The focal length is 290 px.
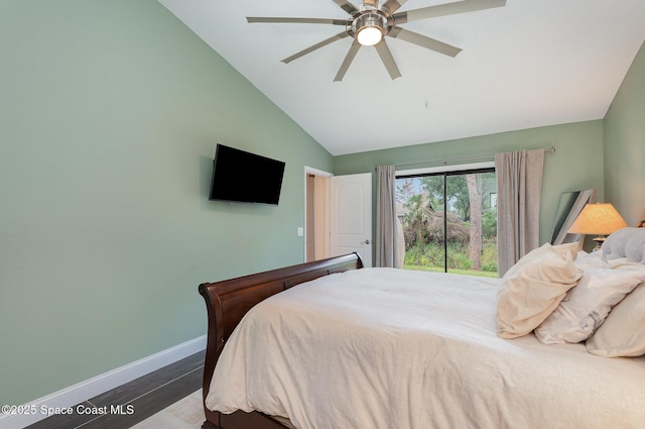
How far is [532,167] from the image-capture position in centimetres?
360

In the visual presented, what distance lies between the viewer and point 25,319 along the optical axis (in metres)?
1.81

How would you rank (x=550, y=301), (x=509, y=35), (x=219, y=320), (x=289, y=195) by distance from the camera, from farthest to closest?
1. (x=289, y=195)
2. (x=509, y=35)
3. (x=219, y=320)
4. (x=550, y=301)

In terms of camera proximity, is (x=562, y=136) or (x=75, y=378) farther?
(x=562, y=136)

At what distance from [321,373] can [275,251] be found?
2599 millimetres

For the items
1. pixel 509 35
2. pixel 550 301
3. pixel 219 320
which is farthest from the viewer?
pixel 509 35

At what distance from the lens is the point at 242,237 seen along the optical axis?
332 centimetres

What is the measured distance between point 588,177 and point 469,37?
236 cm

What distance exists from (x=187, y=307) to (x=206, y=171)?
132 centimetres

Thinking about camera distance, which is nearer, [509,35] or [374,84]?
[509,35]

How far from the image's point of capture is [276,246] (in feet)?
12.5

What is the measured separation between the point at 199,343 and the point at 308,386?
1.97 metres

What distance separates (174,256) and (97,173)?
2.97 ft

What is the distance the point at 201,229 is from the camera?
2.88 metres

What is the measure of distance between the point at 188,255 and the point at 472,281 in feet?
7.98

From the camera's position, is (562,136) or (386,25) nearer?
(386,25)

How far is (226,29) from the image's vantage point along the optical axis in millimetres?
2734

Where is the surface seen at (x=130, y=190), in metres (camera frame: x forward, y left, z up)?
(2.34, 1.53, 0.19)

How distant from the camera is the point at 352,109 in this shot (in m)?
3.73

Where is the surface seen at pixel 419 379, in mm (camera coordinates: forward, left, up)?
(1087, -360, -607)

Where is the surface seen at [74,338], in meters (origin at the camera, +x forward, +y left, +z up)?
(2.01, 1.70, -0.85)

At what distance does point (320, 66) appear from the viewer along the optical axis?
300 centimetres

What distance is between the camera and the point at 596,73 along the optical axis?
105 inches
